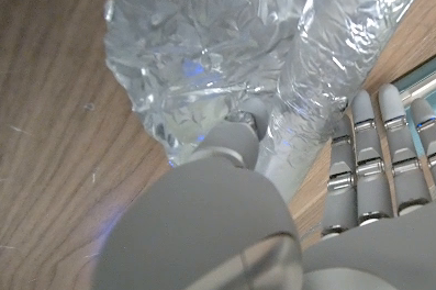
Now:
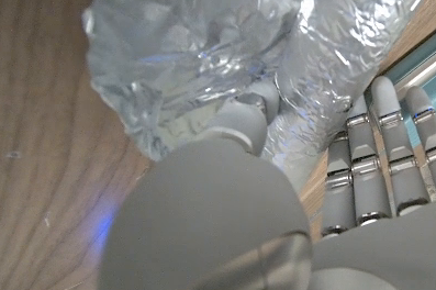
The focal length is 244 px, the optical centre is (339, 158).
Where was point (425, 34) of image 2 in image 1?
out of view
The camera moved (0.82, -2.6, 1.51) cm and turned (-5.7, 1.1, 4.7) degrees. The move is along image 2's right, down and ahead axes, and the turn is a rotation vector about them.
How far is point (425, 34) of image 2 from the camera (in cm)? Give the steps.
Same point in image 1: out of view, so can't triangulate
Estimated depth ≈ 19.2 cm
